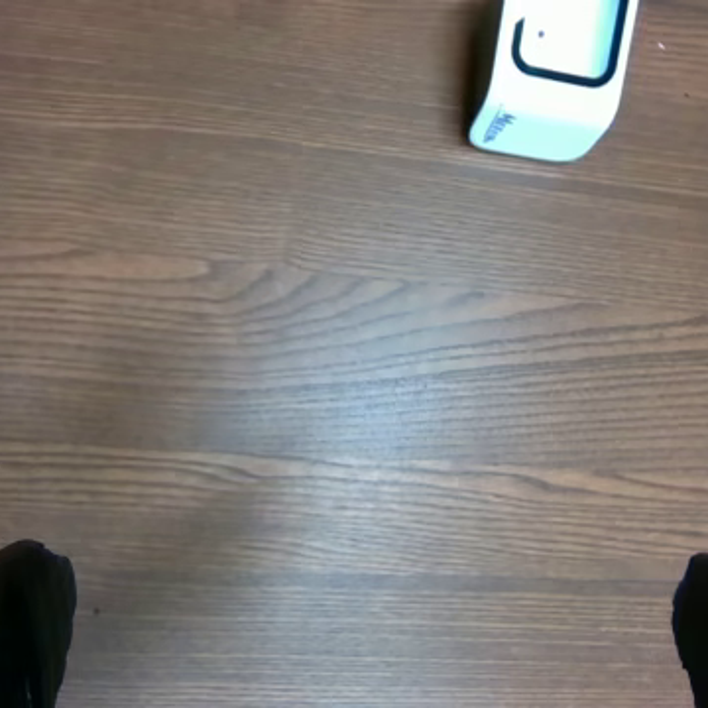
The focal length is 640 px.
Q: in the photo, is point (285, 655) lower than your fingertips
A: Yes.
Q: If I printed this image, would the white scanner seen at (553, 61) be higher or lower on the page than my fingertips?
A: In the image, the white scanner seen at (553, 61) appears higher than the fingertips.
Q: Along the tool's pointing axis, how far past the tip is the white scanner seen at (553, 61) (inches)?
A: The white scanner seen at (553, 61) is 14.9 in ahead.
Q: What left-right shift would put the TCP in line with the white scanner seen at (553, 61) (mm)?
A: Around 119 mm to the right.
